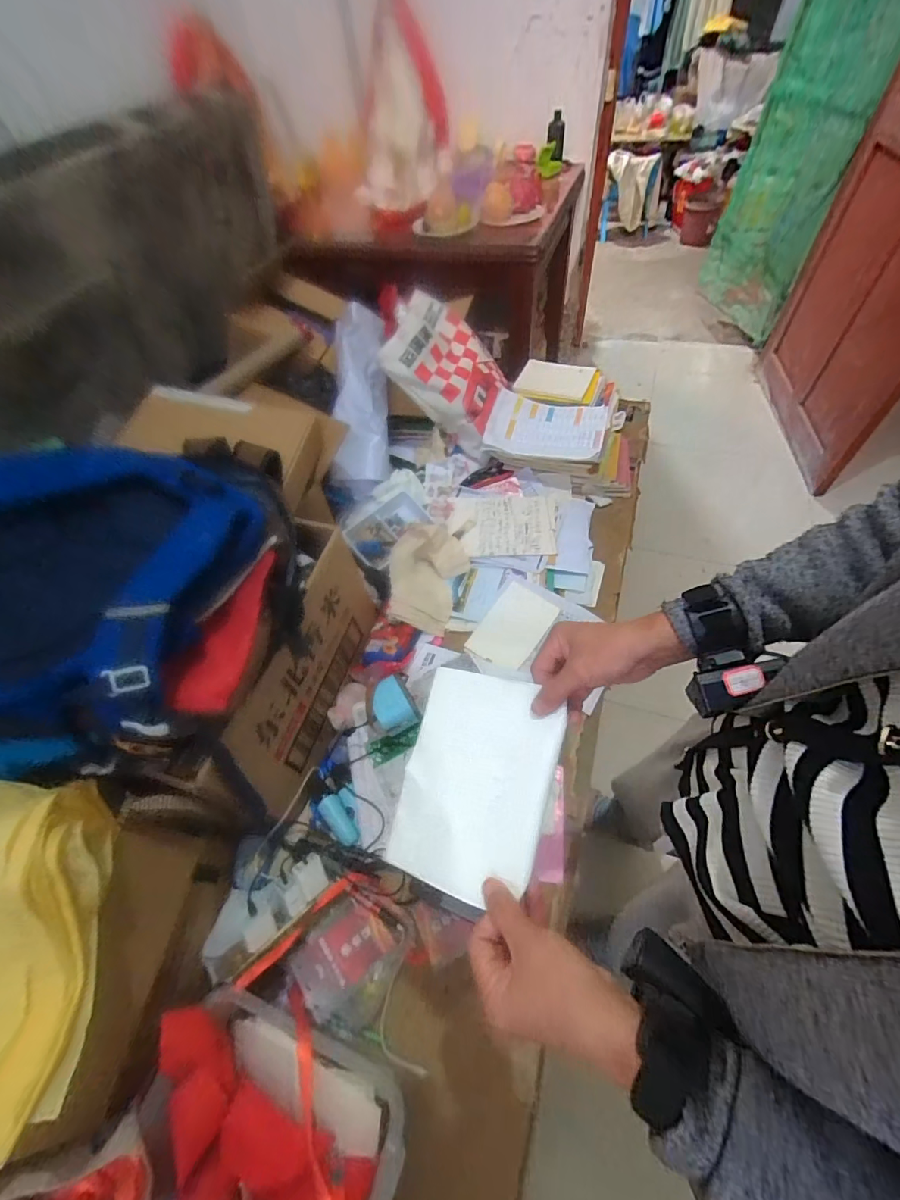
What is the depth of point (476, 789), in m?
0.403
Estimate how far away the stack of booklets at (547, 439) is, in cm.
123.0
